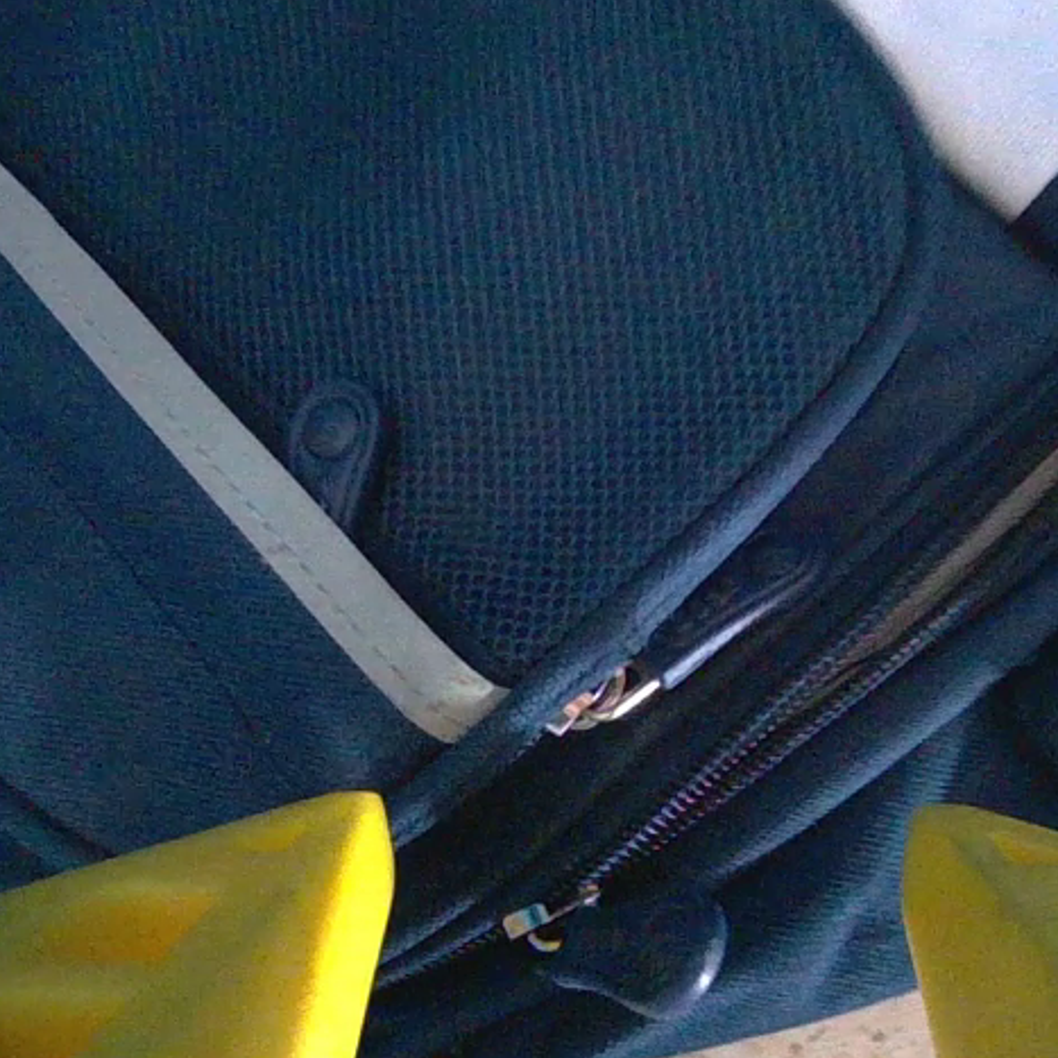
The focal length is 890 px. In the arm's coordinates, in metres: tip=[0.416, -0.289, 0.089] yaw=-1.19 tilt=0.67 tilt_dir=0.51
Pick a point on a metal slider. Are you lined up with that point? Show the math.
Metal slider: pixel (601, 698)
Going straight down, the gripper lands at: (665, 816)
Offset right in the image ≈ -0.007 m
Offset up in the image ≈ 0.016 m
Image right, in the arm's axes = (cos(yaw), sin(yaw)) = (cos(-1.19), sin(-1.19)) = (0.372, -0.928)
Image up, in the arm's axes = (-sin(yaw), cos(yaw)) = (0.928, 0.372)
Move = offset right × image right + offset up × image up = -0.007 × (0.372, -0.928) + 0.016 × (0.928, 0.372) = (0.012, 0.012) m
Goal = tip + move = (0.416, -0.289) + (0.012, 0.012) = (0.428, -0.277) m
Length of the move = √(0.012² + 0.012²) = 0.017 m
Lined up (within 0.02 m)? 0.017 < 0.02, so yes
